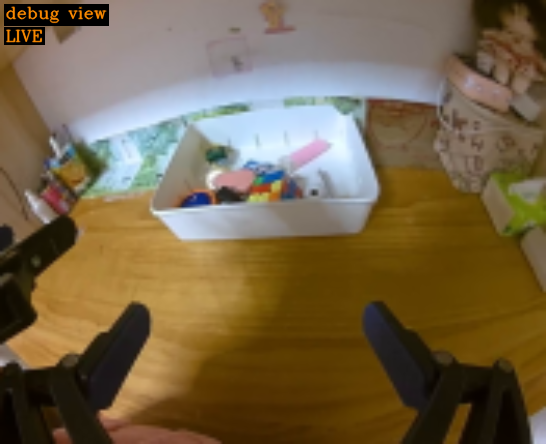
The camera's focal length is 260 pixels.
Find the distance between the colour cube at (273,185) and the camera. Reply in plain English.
From the viewpoint of this photo, the colour cube at (273,185) is 35.0 cm away.
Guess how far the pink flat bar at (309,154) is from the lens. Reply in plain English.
The z-distance from the camera to the pink flat bar at (309,154) is 45.9 cm.
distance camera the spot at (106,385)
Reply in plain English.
The spot at (106,385) has a depth from the camera of 5.9 cm.
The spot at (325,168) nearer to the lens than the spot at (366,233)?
no
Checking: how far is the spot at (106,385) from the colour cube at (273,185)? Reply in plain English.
Taking depth into account, the spot at (106,385) and the colour cube at (273,185) are 31.4 cm apart.
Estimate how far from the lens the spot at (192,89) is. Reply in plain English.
The camera depth at the spot at (192,89) is 42.7 cm.
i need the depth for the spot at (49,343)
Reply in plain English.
The photo places the spot at (49,343) at a depth of 30.0 cm.
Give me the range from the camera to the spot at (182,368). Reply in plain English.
From the lens, the spot at (182,368) is about 27.5 cm away.
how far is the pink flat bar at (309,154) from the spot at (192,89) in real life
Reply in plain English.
Between the spot at (192,89) and the pink flat bar at (309,154), the distance is 25.5 cm.
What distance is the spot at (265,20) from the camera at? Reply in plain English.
The range from the camera to the spot at (265,20) is 32.0 cm.
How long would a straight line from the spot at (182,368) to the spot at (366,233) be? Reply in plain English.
The actual distance between the spot at (182,368) and the spot at (366,233) is close to 31.5 cm.
